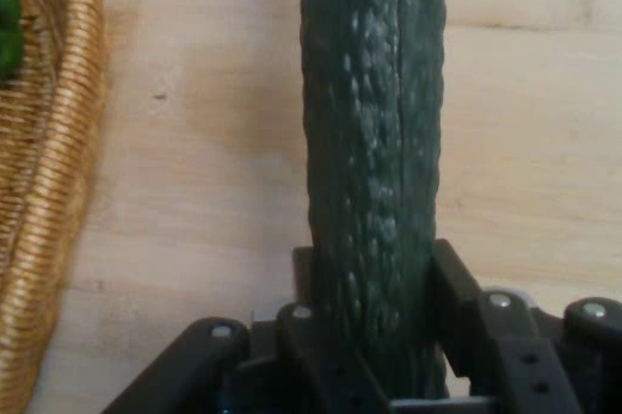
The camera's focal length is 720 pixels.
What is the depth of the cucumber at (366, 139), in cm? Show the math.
Actual size ≈ 3.0 cm
Edges: (307, 139), (439, 139)
Apparent size = 439 - 307 = 132 px
Depth = focal length · actual size / apparent size = 720 · 3.0 / 132 = 16.4 cm
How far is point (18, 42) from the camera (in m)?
0.287
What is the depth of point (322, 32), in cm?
16.1
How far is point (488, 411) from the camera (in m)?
0.108
